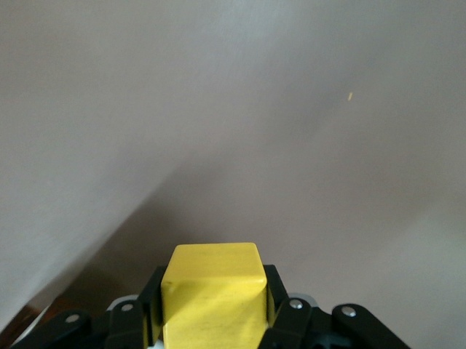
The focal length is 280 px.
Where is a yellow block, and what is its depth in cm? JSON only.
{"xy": [214, 283], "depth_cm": 12.7}
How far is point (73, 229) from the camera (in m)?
0.367
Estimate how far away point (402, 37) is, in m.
0.365
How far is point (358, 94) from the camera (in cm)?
37.5
